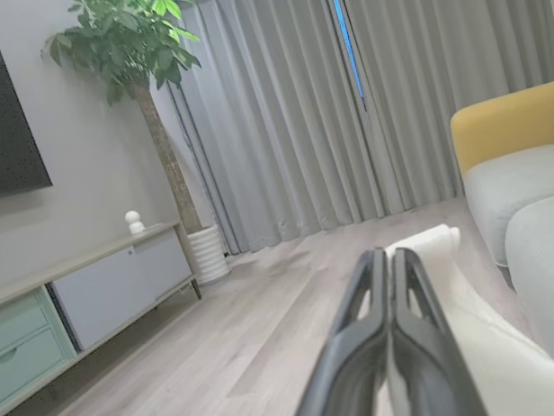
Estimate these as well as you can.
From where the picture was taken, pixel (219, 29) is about 3531 mm away.
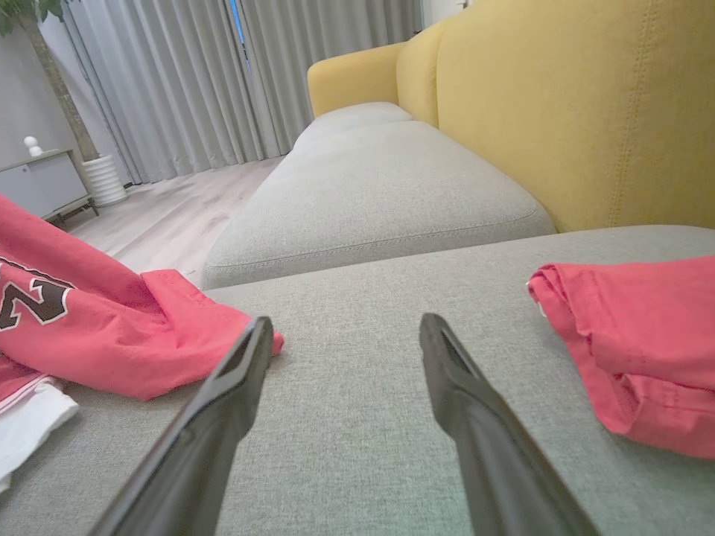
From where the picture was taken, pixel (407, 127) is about 1254 mm away.
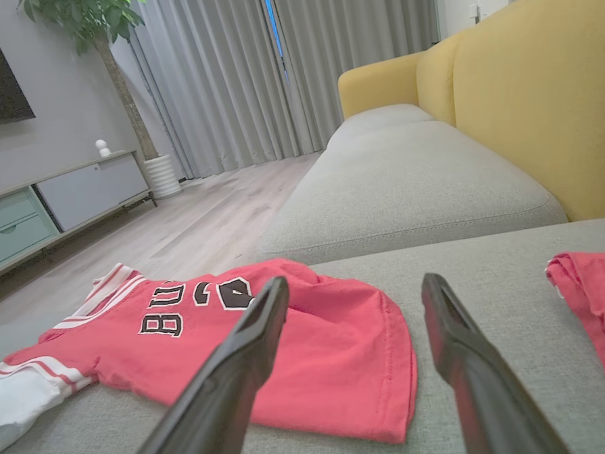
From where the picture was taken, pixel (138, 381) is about 269 mm away.
